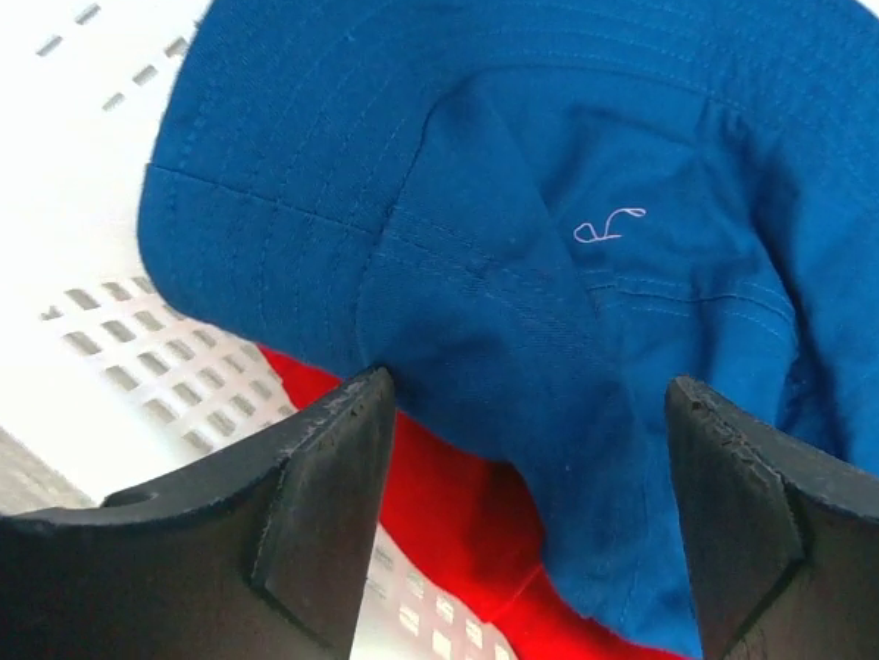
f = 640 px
The blue hat is located 7.0 centimeters from the end effector's fingertips.
With respect to the fingers, the white basket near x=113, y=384 is located on the left.
